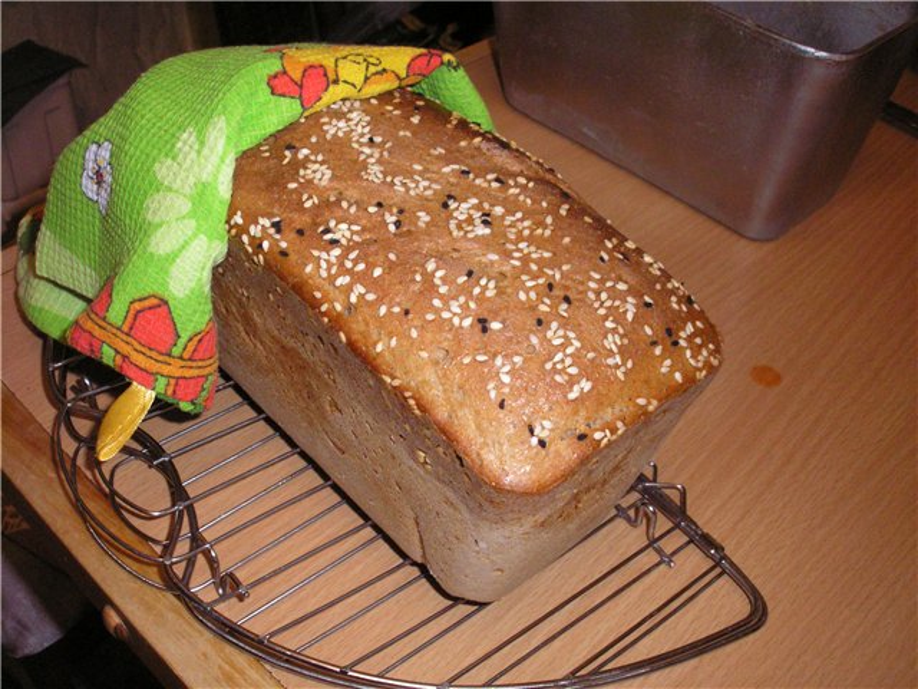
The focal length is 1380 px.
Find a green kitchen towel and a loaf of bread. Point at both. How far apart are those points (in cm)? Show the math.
Green kitchen towel: pixel (178, 200), depth ≈ 48.0 cm
Loaf of bread: pixel (451, 336), depth ≈ 46.4 cm
Gap in the image plane ≈ 10.6 cm
Depth gap = 48.0 − 46.4 = 1.6 cm
Total distance = √(gap in the image plane² + depth gap²) = √(10.6² + 1.6²) = 10.7 cm
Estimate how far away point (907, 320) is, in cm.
64.3
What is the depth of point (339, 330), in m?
0.48
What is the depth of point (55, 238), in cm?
53.8
